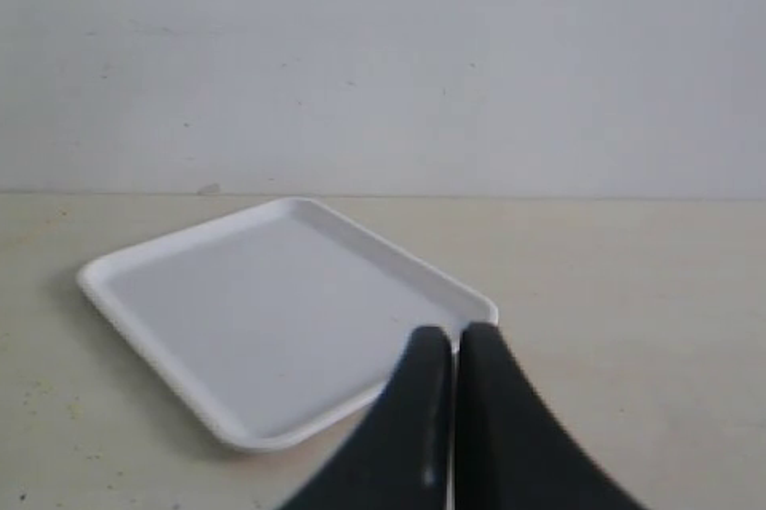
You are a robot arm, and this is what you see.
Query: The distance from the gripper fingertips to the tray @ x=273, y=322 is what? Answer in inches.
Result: 16.7 in
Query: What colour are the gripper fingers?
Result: The gripper fingers are black.
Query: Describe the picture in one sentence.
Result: An empty white tray with rounded corners lies on a pale, speckled surface in front of a plain light wall, with dark gripper fingers reaching in from the bottom.
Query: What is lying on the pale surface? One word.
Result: Tray
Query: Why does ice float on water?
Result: Ice floats because it is less dense than liquid water.
